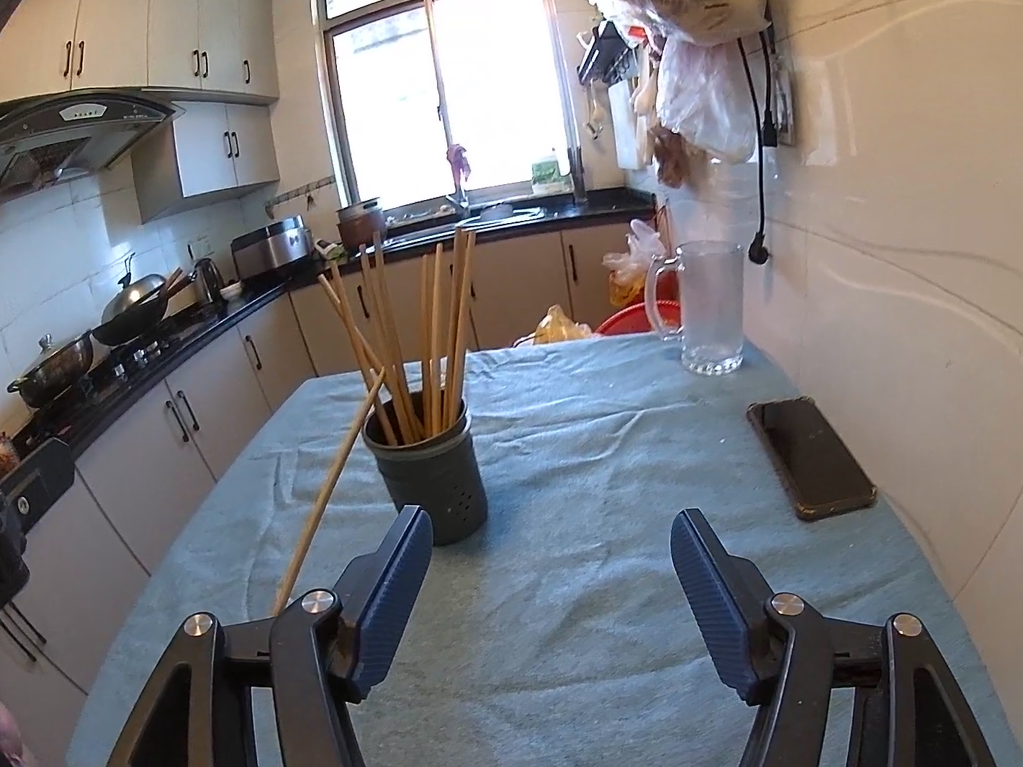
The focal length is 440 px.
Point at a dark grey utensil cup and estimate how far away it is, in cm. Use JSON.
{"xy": [436, 477], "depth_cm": 30.0}
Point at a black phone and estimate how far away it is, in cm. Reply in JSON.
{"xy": [810, 459], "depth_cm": 33.9}
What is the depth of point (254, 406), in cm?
125.0
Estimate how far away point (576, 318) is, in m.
1.585
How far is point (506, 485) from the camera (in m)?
0.387
